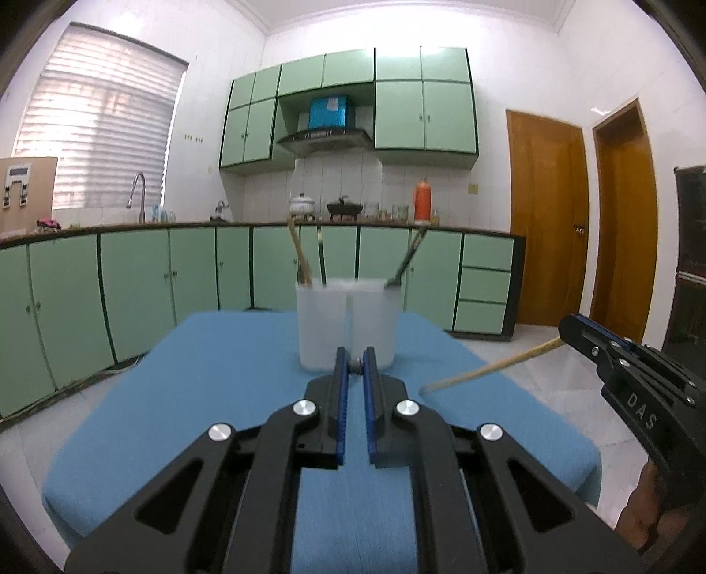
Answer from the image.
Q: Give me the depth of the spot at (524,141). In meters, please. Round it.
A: 1.88 m
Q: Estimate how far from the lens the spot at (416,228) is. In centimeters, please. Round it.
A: 181 cm
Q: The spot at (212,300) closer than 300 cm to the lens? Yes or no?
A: Yes
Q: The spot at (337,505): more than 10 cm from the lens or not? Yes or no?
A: Yes
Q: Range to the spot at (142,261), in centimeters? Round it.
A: 116 cm
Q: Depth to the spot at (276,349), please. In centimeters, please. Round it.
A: 44 cm
